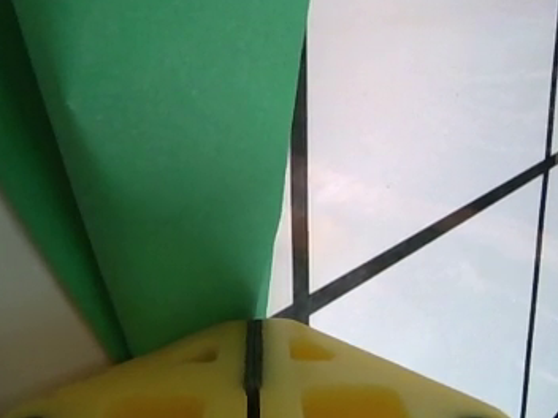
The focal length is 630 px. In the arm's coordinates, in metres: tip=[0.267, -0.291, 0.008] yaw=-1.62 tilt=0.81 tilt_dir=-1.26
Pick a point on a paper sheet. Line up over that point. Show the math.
Paper sheet: at (168, 22)
Going straight down, the gripper lands at: (240, 341)
Gap right in the picture ≈ -0.017 m
Gap up in the picture ≈ 0.049 m
Picture right, in the arm's axes = (cos(yaw), sin(yaw)) = (cos(-1.62), sin(-1.62)) = (-0.049, -0.999)
Picture up, in the arm's axes = (-sin(yaw), cos(yaw)) = (0.999, -0.049)
Move = gap right × picture right + gap up × picture up = -0.017 × (-0.049, -0.999) + 0.049 × (0.999, -0.049) = (0.050, 0.015) m
New position = tip + move = (0.267, -0.291) + (0.050, 0.015) = (0.317, -0.276) m
Distance to move = √(0.050² + 0.015²) = 0.052 m
Already lined up (within 0.02 m)? 0.052 ≥ 0.02, so no
